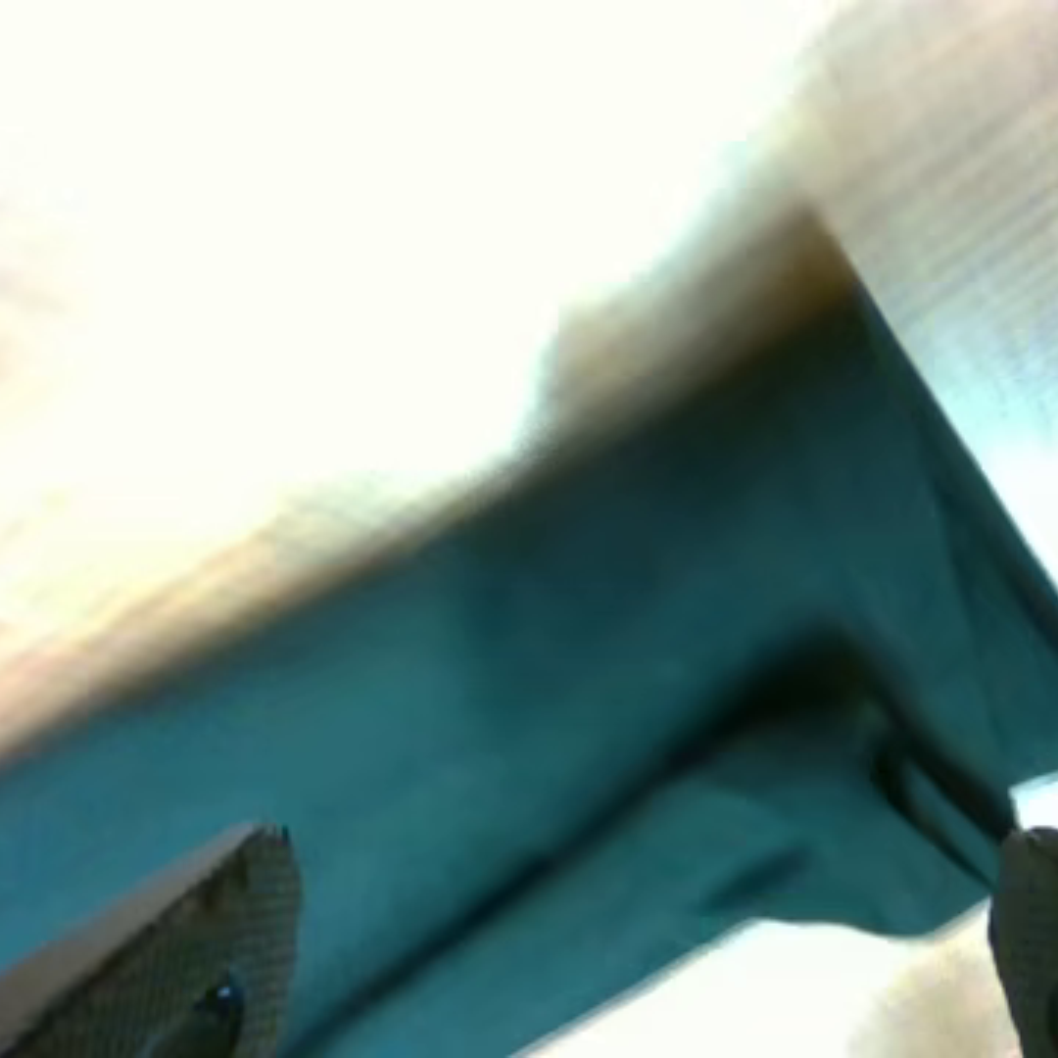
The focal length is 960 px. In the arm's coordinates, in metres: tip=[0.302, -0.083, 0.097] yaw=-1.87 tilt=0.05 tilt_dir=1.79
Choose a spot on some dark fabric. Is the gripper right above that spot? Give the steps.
Dark fabric: at (624, 733)
Spot straight below the gripper: (669, 469)
Gap right in the picture ≈ -0.009 m
Gap up in the picture ≈ -0.066 m
Picture right, in the arm's axes = (cos(yaw), sin(yaw)) = (cos(-1.87), sin(-1.87)) = (-0.295, -0.956)
Picture up, in the arm's axes = (-sin(yaw), cos(yaw)) = (0.956, -0.295)
Move = gap right · picture right + gap up · picture up = -0.009 · (-0.295, -0.956) + (-0.066) · (0.956, -0.295) = (-0.060, 0.028) m
Goal = tip + move = (0.302, -0.083) + (-0.060, 0.028) = (0.242, -0.055) m
Distance to move = √((-0.060)² + 0.028²) = 0.066 m
Lined up (within 0.02 m)? 0.066 ≥ 0.02, so no
